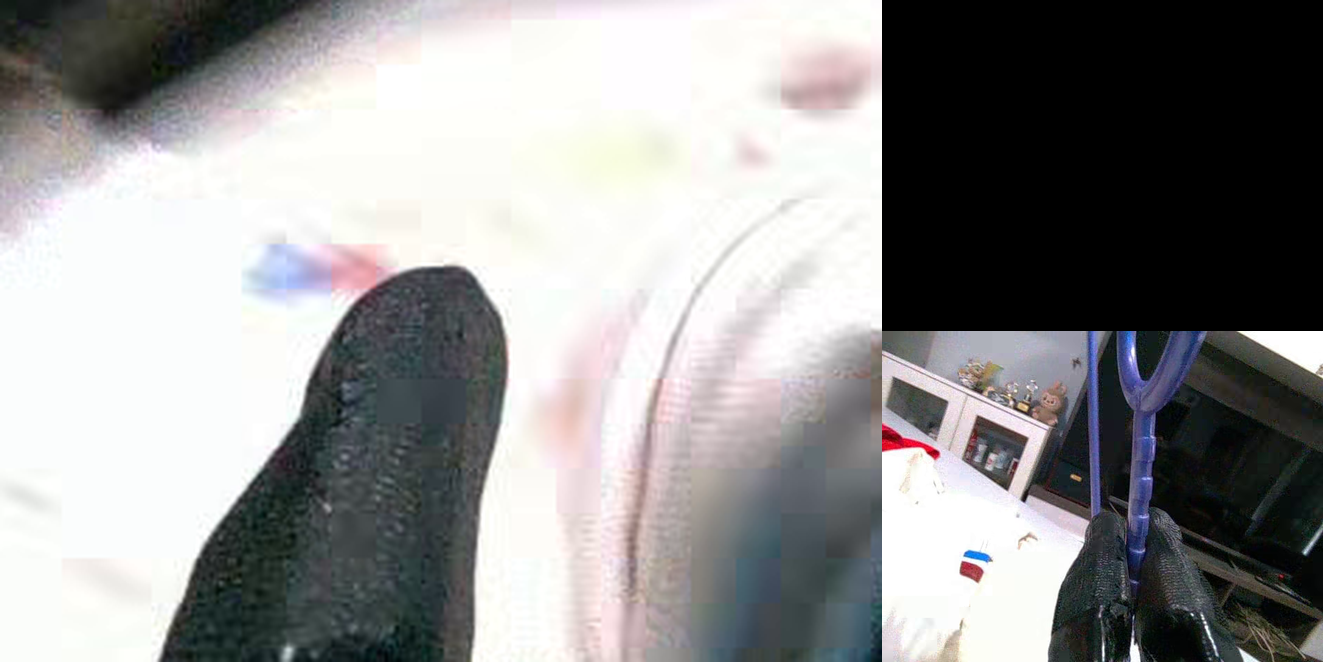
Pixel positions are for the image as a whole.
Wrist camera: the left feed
Of point (304,480) and point (776,150), the camera is closer to point (304,480).
The depth of point (712,163) is three hundred thirty-six millimetres.
Point (352,640) lies at roughly sixty-two millimetres from the camera.
From point (776,150) to point (860,96) it is thirty-four millimetres.
Point (667,79) has a depth from the camera of three hundred seventy-six millimetres.
Seen from the camera, point (198,632) lies at a depth of sixty-five millimetres.
Point (860,96) has a depth from the camera of three hundred thirty-five millimetres.
